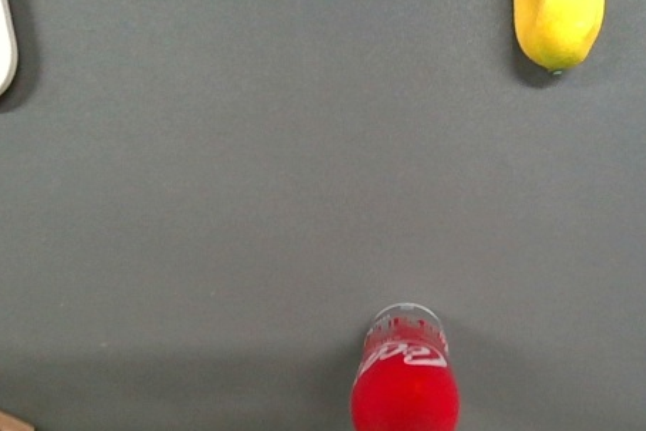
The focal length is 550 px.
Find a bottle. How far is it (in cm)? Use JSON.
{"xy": [406, 393], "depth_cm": 23.2}
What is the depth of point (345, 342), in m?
0.368
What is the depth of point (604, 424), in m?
0.372
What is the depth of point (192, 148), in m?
0.346
